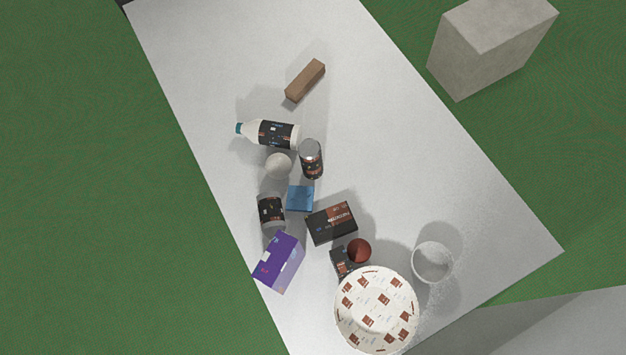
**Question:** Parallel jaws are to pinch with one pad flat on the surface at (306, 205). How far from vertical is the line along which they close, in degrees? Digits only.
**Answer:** 0

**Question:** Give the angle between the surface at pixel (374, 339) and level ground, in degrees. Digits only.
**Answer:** 41

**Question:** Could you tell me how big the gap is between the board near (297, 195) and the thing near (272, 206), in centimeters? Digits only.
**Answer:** 0.8

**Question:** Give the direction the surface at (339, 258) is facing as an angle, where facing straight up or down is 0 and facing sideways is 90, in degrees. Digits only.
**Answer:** 0

